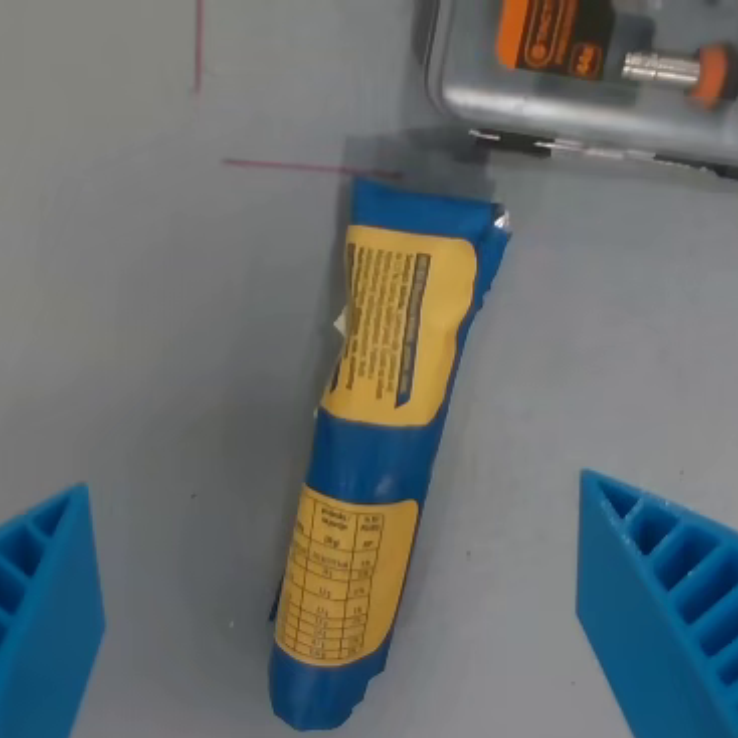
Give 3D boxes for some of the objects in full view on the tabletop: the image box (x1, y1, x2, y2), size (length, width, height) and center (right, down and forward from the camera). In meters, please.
blue and yellow tube: [269, 181, 509, 730]; [0.146, 0.036, 0.036]; [-0.001, 0.025, 0.324] m

